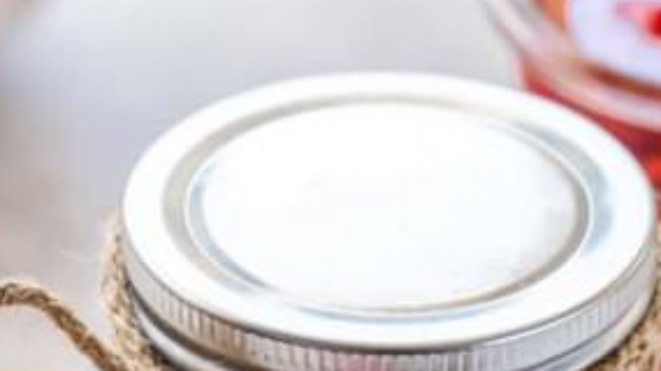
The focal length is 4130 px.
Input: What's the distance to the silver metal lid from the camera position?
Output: 0.543 metres
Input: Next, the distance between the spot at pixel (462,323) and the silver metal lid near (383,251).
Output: 0.021 metres
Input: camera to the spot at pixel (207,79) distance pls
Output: 0.813 metres
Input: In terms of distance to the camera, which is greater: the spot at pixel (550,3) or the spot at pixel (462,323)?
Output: The spot at pixel (550,3)
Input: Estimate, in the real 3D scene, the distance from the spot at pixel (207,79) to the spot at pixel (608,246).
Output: 0.281 metres
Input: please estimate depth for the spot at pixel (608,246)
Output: 0.544 metres
